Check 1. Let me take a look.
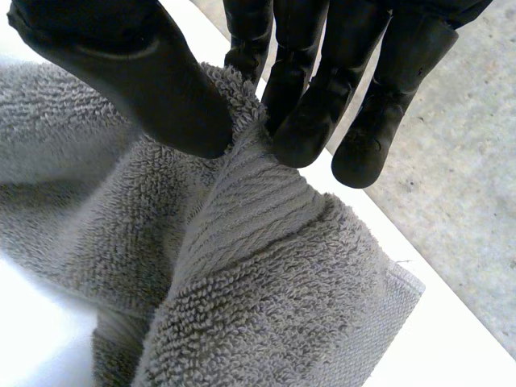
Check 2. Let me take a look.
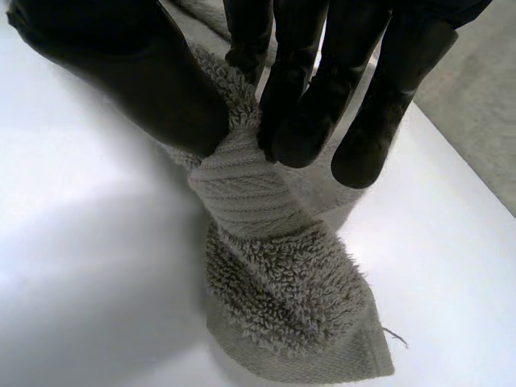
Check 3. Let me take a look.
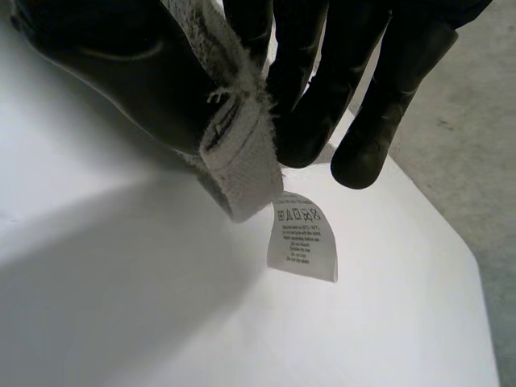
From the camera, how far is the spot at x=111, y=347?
about 14.1cm
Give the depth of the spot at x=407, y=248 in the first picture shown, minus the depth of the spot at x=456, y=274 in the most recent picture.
10.4cm
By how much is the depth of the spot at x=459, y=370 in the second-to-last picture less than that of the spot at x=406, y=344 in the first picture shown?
12.4cm
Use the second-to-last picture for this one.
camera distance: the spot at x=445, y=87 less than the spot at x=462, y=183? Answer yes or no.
no
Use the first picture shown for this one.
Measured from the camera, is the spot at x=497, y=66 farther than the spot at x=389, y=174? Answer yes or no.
no
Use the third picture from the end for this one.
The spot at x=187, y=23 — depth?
about 71.9cm
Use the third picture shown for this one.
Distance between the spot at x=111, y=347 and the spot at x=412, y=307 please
about 28.8cm
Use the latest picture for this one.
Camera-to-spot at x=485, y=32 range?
about 50.3cm
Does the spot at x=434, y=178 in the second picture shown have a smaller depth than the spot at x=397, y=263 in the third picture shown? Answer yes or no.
no
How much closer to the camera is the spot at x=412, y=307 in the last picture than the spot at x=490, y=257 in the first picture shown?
20.7cm
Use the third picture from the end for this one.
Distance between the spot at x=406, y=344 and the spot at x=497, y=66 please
about 44.1cm
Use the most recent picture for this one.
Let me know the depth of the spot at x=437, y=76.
about 55.1cm
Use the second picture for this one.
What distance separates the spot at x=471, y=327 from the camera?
about 29.0cm
